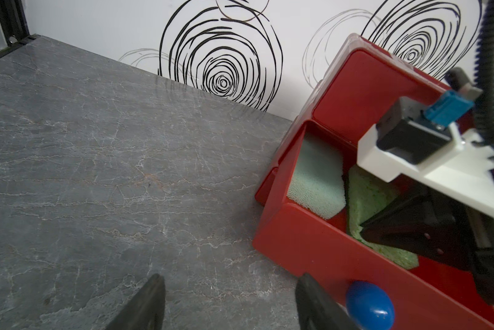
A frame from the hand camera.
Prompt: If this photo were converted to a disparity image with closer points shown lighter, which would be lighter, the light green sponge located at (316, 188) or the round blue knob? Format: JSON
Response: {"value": "the round blue knob"}

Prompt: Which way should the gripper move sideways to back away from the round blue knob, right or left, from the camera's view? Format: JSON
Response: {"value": "left"}

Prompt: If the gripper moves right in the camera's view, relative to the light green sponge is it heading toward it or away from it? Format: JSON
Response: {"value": "toward it"}

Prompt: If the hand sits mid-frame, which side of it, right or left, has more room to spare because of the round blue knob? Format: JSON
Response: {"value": "left"}

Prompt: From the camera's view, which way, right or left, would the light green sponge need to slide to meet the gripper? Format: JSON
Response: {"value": "left"}

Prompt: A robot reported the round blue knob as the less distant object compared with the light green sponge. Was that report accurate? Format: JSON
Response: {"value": "yes"}

